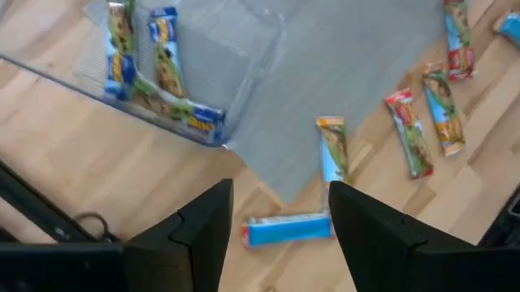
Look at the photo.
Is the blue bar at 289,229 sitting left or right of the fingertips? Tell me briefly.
The blue bar at 289,229 lies to the gripper's right.
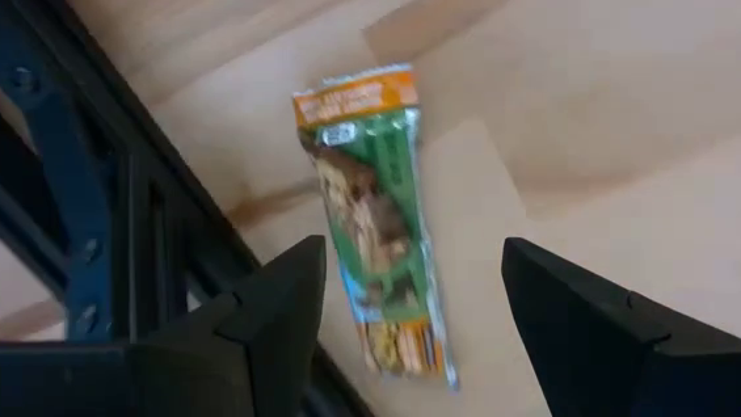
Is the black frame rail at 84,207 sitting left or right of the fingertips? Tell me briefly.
The black frame rail at 84,207 lies to the gripper's left.
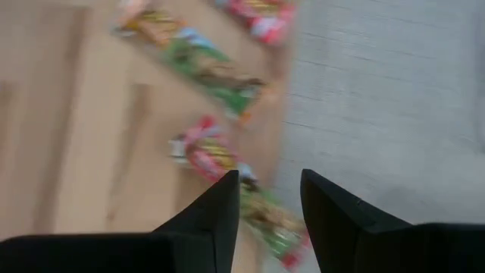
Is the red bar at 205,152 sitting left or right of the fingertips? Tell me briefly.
The red bar at 205,152 lies to the gripper's left.
